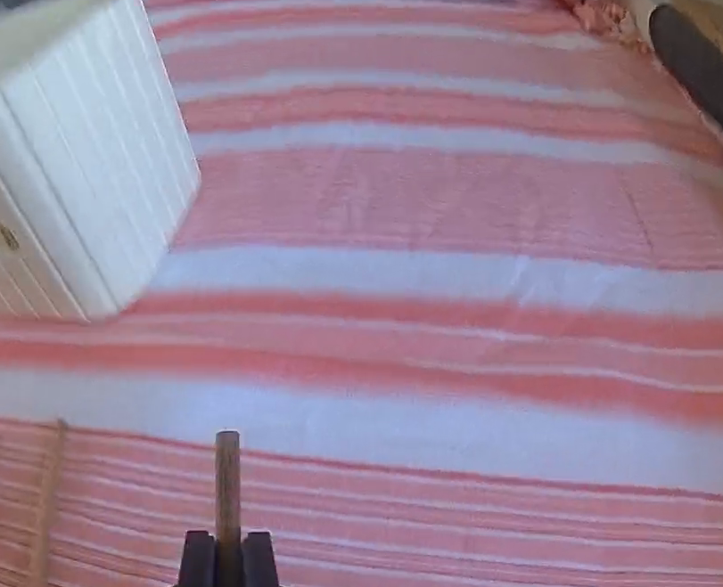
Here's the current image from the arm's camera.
The surface at column 595, row 370 or the surface at column 308, row 145: which one is farther away from the camera? Answer: The surface at column 308, row 145
Please tell me the depth of the surface at column 637, row 566 as seen from the camera. Answer: 15.1 cm
Check the photo: how much farther is the surface at column 271, row 189 than the surface at column 592, row 296? Answer: 5.9 cm
